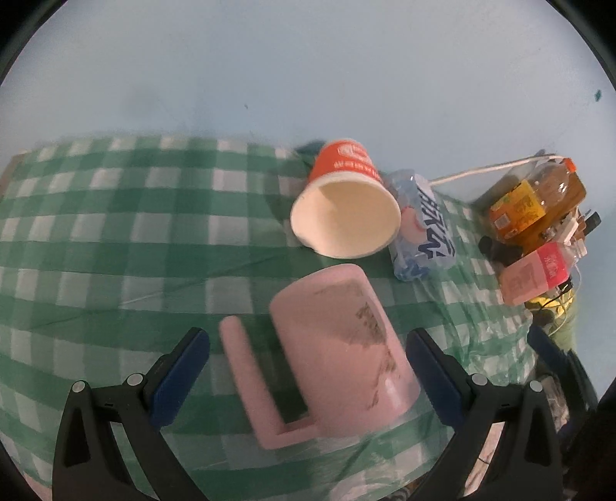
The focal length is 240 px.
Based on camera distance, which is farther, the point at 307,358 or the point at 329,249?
the point at 329,249

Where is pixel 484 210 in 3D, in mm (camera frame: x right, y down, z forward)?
(398, -108, 411)

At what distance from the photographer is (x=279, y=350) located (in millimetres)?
168

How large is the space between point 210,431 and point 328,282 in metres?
0.133

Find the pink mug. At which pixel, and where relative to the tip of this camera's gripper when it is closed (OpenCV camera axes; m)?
(339, 347), offset (0.018, 0.011, -0.013)

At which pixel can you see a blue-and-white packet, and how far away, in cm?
[423,227], 19.9 cm

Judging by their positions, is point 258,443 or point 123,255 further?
point 123,255

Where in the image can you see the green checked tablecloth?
[96, 239]

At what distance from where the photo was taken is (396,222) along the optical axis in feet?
0.589

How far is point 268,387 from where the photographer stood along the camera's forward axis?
152 mm

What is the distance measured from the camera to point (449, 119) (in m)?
0.236

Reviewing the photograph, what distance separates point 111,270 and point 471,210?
1.926ft

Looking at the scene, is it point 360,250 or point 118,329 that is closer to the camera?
point 118,329

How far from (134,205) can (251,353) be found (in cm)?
16.7

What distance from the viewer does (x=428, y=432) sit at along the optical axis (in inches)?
6.71

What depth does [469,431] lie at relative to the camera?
0.041 meters

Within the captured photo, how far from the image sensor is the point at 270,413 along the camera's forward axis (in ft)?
0.426

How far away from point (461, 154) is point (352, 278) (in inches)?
12.97

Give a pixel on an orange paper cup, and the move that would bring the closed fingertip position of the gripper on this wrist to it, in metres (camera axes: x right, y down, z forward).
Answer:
[342,204], offset (0.032, -0.083, 0.073)

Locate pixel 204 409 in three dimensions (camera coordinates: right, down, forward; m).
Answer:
(-0.070, 0.104, 0.128)

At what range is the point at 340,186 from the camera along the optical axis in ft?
0.611
